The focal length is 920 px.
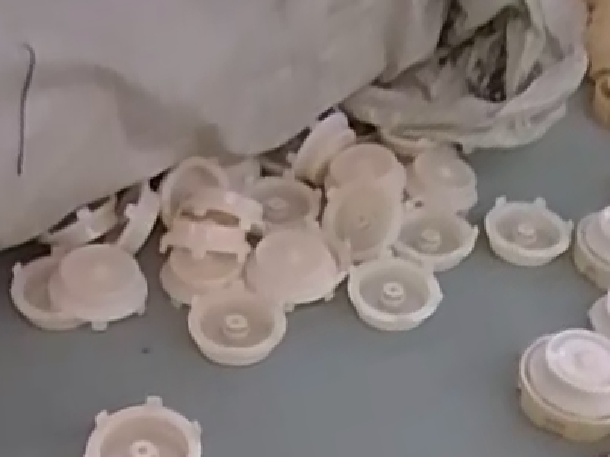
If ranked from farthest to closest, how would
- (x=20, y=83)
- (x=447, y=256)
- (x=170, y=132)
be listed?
(x=447, y=256) → (x=170, y=132) → (x=20, y=83)

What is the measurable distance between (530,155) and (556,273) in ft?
0.465

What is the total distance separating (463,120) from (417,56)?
6.5 cm

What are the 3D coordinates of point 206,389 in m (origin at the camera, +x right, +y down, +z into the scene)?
(-0.054, 0.088, 0.495)

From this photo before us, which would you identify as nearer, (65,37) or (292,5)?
(65,37)

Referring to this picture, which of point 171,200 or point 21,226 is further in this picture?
point 171,200

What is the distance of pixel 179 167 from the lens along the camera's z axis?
566 millimetres

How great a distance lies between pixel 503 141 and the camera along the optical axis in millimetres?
620

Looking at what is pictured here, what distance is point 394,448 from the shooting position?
0.472 meters

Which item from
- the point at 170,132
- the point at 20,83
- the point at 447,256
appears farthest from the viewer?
the point at 447,256

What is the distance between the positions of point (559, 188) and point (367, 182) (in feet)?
0.596

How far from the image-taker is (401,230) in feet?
1.913

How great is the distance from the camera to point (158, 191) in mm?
561

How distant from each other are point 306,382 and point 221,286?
0.262 ft

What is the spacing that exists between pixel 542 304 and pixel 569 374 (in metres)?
0.089

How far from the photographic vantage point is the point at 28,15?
0.428 meters

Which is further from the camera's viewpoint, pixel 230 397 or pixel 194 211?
pixel 194 211

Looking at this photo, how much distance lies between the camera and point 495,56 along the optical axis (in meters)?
0.639

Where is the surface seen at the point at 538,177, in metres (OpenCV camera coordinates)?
(0.176, -0.038, 0.695)

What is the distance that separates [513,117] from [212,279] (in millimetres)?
232

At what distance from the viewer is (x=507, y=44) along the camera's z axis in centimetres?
62.0

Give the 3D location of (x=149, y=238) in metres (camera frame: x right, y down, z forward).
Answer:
(-0.094, 0.006, 0.554)

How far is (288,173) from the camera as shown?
627mm
